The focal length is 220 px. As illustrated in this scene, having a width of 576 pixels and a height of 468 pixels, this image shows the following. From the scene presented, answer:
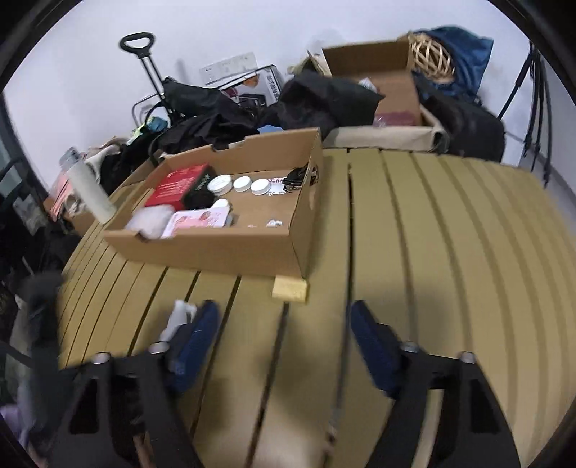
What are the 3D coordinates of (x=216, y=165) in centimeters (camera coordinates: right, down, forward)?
(-12.0, -14.0, 36.5)

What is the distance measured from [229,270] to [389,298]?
161 millimetres

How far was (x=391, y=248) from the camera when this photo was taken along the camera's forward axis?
211 millimetres

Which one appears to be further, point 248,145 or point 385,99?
point 385,99

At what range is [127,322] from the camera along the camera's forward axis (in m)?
0.22

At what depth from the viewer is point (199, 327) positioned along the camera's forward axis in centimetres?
9.0

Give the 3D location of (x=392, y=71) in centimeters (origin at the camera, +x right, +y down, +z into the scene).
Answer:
(25.2, -40.3, 35.1)

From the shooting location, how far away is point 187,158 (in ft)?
1.19

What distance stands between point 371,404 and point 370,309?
0.08 metres

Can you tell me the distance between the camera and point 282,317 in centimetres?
19.3

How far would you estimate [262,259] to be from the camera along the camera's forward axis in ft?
0.65

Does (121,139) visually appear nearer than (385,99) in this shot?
No

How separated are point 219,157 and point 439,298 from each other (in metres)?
0.37

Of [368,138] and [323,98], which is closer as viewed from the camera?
[323,98]

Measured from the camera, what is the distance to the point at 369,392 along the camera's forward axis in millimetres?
131

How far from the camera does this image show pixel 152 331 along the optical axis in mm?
206

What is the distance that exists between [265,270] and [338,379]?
0.389 feet
